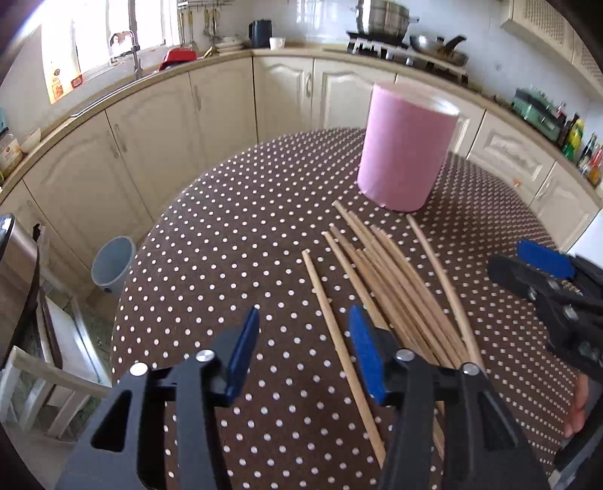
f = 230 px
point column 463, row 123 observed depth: 690 mm
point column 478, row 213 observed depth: 219 mm
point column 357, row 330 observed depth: 104 mm
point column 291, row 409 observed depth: 112 mm
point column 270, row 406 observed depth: 112 mm
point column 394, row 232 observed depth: 193 mm
